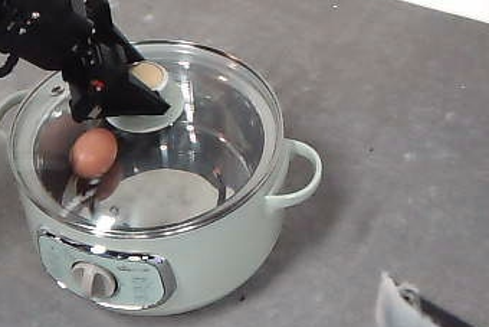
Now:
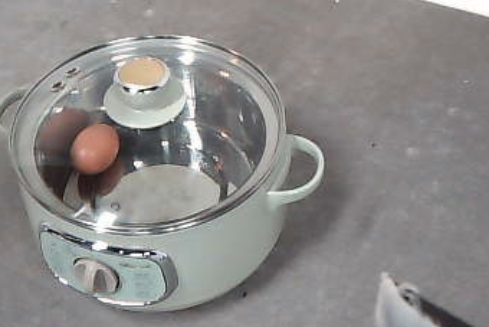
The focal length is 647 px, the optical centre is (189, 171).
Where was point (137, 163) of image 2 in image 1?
[135, 167]
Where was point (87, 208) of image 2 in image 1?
[85, 211]
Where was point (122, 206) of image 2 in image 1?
[121, 210]
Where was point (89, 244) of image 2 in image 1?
[88, 247]
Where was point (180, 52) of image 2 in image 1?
[178, 56]
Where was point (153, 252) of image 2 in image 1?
[151, 256]
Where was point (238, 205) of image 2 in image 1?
[235, 209]
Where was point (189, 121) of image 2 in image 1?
[187, 125]
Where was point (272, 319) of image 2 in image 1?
[270, 322]
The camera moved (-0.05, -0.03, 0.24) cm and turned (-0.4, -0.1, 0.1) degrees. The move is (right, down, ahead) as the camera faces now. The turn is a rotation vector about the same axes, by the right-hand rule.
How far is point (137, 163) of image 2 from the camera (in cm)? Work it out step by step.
In image 1: (135, 167)
Lens distortion: small
Without the rotation = (135, 167) rotated by (0.4, 0.1, -0.1) degrees = (136, 163)
Disparity in x = 136 − 137 = -1 px, too small to triangulate
Depth ≈ 66.4 cm
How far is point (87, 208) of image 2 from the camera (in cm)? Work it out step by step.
In image 1: (85, 211)
Lens distortion: small
Without the rotation = (85, 211) rotated by (0.4, 0.1, -0.1) degrees = (86, 207)
Disparity in x = 86 − 87 = -1 px, too small to triangulate
Depth ≈ 62.2 cm
